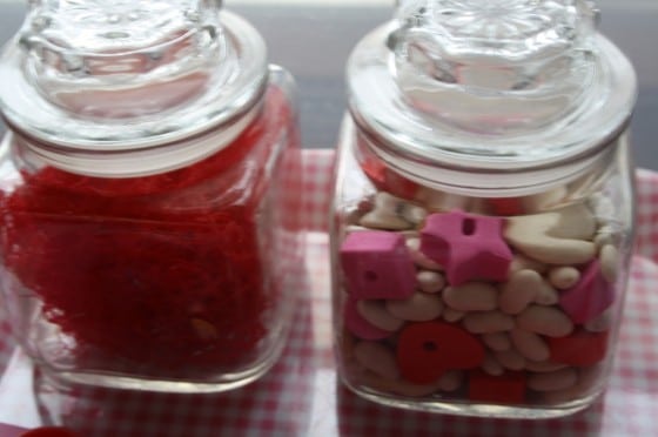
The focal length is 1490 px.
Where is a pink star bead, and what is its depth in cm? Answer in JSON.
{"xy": [467, 247], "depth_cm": 40.1}
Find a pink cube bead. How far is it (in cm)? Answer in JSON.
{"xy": [377, 266], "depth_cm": 40.7}
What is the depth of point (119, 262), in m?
0.425
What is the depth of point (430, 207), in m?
0.413
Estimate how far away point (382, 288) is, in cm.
41.1
